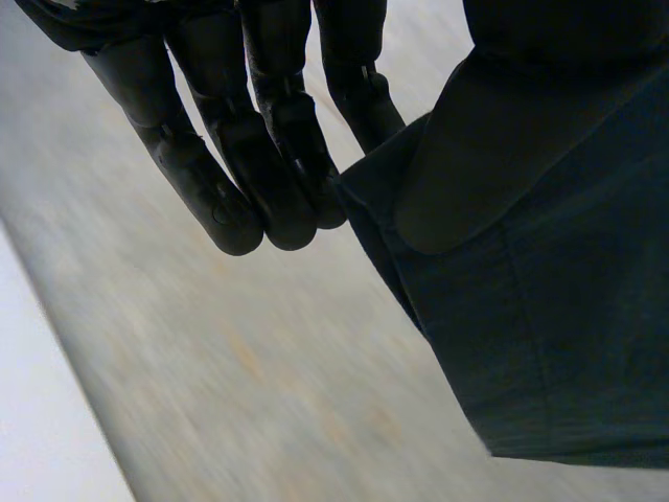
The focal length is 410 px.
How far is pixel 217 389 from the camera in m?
0.595

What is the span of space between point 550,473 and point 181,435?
49.0 centimetres

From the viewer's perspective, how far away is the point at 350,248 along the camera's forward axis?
59.8 cm

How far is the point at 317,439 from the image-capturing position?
0.549 m

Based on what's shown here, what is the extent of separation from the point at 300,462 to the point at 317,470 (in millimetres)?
24

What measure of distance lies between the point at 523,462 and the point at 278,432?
1.023 ft

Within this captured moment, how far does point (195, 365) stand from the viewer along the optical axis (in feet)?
2.001

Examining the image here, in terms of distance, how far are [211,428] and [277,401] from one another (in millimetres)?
106

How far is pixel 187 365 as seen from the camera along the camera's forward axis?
0.613 m

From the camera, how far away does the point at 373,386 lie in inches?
21.55

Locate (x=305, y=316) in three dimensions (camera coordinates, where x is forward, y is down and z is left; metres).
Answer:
(0.589, 0.089, 0.043)

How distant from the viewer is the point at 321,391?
0.562m

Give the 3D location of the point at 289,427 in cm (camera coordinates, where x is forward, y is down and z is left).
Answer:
(56.1, 23.7, 6.4)

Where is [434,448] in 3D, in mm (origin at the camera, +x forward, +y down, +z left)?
(510, 242, -123)

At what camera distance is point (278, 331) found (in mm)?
594

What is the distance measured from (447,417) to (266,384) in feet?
0.820

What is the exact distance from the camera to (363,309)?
1.882 feet

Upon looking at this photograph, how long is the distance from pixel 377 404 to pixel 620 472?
0.946ft
